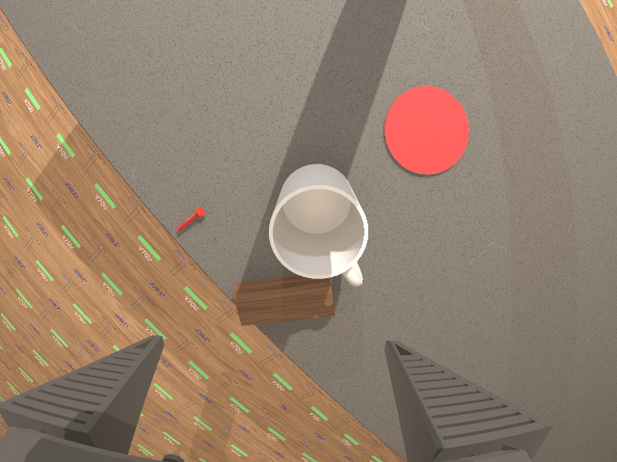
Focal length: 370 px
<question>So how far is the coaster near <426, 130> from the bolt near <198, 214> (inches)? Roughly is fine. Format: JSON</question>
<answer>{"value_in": 10}</answer>
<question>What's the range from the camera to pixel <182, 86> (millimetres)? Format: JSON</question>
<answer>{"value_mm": 341}</answer>
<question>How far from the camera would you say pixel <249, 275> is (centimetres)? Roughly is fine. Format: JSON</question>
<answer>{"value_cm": 41}</answer>
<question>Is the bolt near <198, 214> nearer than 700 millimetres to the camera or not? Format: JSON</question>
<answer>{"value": true}</answer>
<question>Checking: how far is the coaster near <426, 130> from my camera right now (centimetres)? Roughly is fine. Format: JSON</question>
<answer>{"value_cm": 35}</answer>
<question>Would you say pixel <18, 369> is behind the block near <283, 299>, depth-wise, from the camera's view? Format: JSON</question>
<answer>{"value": true}</answer>
